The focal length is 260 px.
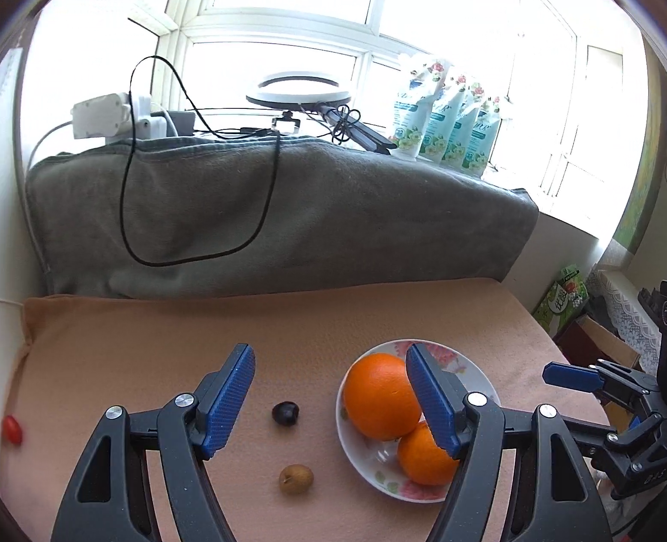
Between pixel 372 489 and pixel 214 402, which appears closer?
pixel 214 402

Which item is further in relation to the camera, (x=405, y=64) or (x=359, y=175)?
(x=405, y=64)

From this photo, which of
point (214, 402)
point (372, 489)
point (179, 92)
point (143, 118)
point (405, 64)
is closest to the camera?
point (214, 402)

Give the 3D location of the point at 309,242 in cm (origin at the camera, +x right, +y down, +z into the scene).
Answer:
(-2.5, -3.0, 28.3)

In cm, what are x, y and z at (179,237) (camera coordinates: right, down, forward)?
(-16.1, -3.7, 24.2)

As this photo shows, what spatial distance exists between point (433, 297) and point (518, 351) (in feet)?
0.561

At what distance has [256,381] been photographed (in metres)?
0.238

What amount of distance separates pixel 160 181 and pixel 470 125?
56.1 cm

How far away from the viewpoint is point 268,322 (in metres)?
0.301

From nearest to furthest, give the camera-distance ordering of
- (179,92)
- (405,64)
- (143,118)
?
(143,118) < (405,64) < (179,92)

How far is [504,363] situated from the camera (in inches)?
11.95

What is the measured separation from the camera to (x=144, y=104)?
0.634 feet

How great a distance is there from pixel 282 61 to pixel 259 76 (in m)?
0.387

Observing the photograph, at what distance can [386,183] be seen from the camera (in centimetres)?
28.2

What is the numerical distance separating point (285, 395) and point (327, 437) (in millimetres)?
57

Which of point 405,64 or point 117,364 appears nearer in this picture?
point 117,364

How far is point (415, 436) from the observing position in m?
0.166

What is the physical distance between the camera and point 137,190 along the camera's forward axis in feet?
0.641

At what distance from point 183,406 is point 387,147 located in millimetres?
342

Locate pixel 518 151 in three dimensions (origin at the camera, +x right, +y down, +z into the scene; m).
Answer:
(1.137, -0.744, 1.204)

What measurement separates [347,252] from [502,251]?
0.331 m

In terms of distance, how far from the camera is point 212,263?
267 millimetres

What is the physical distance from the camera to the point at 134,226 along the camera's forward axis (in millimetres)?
215
